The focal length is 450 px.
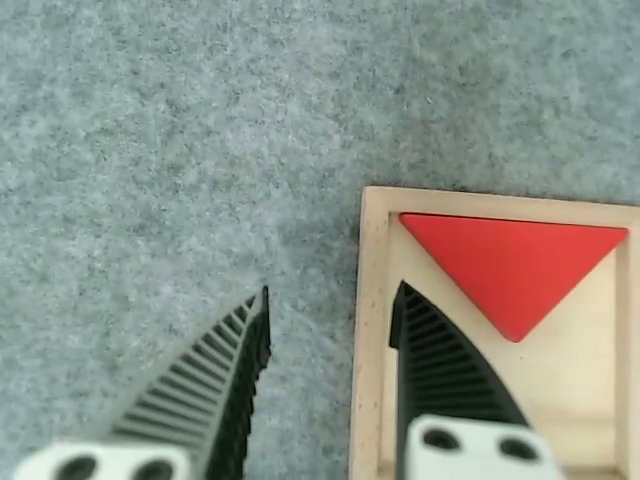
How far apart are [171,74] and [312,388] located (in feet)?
0.460

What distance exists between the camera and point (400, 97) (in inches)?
7.64

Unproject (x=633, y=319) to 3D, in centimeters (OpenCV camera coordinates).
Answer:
(13.0, 3.2, 18.6)

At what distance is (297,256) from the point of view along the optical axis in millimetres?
185

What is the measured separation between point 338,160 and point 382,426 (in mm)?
109

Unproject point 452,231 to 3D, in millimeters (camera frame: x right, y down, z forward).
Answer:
(54, -4, 180)

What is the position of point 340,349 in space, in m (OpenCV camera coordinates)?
(0.009, 0.044, 0.183)

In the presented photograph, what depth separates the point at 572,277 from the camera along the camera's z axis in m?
0.182

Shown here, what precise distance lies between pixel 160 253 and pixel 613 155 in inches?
7.81

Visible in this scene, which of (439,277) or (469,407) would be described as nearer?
(469,407)

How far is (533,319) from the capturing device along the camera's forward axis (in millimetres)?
180

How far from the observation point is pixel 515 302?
0.180m

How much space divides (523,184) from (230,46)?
0.451 ft

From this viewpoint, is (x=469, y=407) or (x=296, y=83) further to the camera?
(x=296, y=83)

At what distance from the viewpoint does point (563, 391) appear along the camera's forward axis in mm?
186

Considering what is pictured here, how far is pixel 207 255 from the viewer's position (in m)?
0.182

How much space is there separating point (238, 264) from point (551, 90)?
15.6 cm

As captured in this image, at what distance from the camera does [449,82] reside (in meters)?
0.196

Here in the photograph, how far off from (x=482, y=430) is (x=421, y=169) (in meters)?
0.132

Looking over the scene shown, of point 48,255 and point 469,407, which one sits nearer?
point 469,407

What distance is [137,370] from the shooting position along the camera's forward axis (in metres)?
0.177
